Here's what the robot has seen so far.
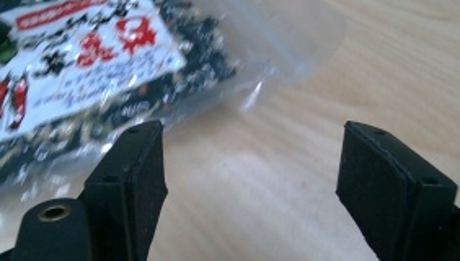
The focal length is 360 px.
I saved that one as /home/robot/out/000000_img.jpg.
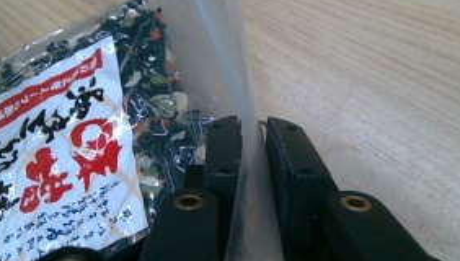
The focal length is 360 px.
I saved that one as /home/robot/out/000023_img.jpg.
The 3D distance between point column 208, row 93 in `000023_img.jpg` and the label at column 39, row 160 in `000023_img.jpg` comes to 0.083 m.
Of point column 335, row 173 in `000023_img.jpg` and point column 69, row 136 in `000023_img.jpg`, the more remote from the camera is point column 69, row 136 in `000023_img.jpg`.
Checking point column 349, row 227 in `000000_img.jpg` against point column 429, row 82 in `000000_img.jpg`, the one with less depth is point column 349, row 227 in `000000_img.jpg`.
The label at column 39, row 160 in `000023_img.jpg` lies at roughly 0.159 m from the camera.
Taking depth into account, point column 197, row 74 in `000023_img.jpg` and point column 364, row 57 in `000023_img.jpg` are 0.072 m apart.
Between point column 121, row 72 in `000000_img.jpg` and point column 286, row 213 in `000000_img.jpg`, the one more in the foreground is point column 286, row 213 in `000000_img.jpg`.
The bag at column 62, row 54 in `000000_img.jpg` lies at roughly 0.201 m from the camera.
